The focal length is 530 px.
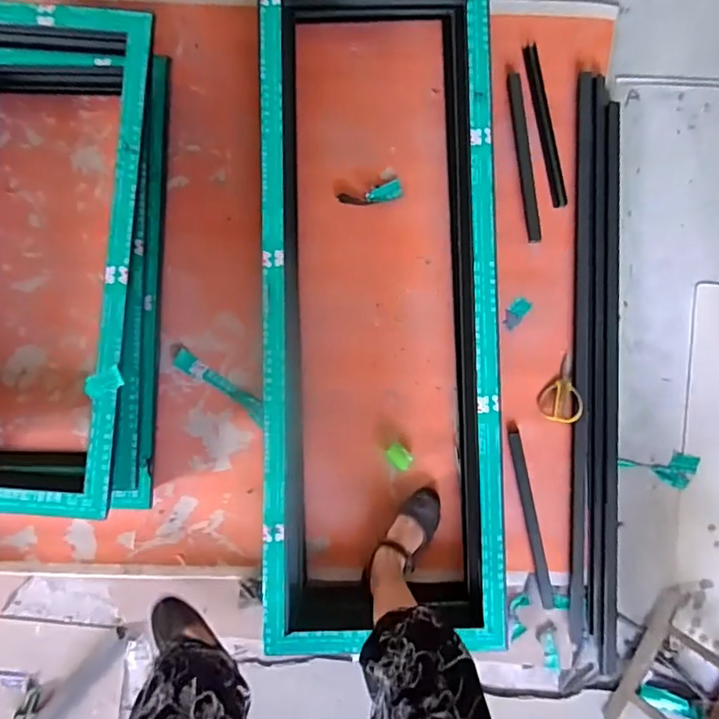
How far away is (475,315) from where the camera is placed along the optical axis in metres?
1.111

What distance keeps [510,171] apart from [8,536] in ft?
4.671

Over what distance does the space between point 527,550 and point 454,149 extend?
3.062ft

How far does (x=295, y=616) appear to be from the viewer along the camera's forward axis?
3.802 feet

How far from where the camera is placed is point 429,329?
1236 millimetres

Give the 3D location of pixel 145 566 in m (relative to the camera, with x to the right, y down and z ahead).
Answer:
(-0.476, 0.459, 1.220)

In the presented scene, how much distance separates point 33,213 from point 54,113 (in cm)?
25.6

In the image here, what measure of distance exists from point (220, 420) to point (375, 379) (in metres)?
0.367

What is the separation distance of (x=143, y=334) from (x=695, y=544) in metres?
1.345

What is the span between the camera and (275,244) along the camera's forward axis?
1.112 m

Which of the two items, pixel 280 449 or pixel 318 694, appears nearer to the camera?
pixel 280 449

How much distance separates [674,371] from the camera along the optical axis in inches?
49.63

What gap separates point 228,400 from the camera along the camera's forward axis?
123.5 cm

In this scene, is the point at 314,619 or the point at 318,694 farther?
the point at 318,694

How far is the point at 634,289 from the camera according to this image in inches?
49.60

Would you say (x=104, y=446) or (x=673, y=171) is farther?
(x=673, y=171)

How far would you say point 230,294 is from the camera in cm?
124.5

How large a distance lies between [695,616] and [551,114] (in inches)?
48.85

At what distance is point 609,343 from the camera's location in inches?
48.36

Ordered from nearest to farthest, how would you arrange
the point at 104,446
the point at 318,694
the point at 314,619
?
the point at 104,446
the point at 314,619
the point at 318,694

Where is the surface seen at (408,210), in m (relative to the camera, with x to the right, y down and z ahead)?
(0.117, -0.352, 1.252)

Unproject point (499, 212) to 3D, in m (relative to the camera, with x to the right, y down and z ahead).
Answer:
(0.333, -0.350, 1.251)

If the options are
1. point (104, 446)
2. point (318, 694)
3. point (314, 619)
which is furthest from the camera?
point (318, 694)
